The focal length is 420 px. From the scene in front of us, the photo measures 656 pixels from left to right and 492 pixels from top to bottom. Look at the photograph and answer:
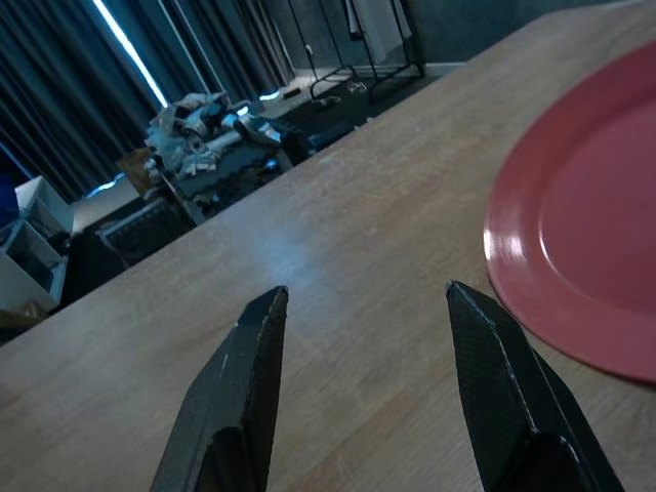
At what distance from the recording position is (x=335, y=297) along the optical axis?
0.302 m

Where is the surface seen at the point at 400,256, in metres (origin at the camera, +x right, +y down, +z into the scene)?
(0.050, 0.008, 0.311)

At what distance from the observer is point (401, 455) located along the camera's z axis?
0.193m

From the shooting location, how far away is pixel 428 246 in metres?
0.306

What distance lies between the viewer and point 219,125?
1.840 m

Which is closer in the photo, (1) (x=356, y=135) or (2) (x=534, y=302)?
(2) (x=534, y=302)

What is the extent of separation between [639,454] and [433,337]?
10.3 cm

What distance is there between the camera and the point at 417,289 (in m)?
0.276

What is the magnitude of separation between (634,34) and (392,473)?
0.531 m

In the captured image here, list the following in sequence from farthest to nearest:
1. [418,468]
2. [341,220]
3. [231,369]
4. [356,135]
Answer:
1. [356,135]
2. [341,220]
3. [418,468]
4. [231,369]

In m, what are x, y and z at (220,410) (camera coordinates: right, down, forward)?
(-0.018, 0.026, 0.067)

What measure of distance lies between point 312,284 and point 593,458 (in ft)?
0.881

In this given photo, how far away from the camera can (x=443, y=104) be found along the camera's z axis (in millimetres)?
526

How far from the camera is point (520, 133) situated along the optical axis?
0.385m

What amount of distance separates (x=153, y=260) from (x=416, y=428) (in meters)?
0.367

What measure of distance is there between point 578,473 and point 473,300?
0.127 feet

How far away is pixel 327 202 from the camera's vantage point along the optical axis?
431 mm

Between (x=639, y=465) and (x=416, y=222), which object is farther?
(x=416, y=222)

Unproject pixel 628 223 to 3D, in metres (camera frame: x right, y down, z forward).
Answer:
(0.164, -0.012, 0.234)

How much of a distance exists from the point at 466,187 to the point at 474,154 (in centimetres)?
5.7

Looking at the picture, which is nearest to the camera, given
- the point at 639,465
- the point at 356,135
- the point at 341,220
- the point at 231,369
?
the point at 231,369

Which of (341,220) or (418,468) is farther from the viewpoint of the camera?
(341,220)

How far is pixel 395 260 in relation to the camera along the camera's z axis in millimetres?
310
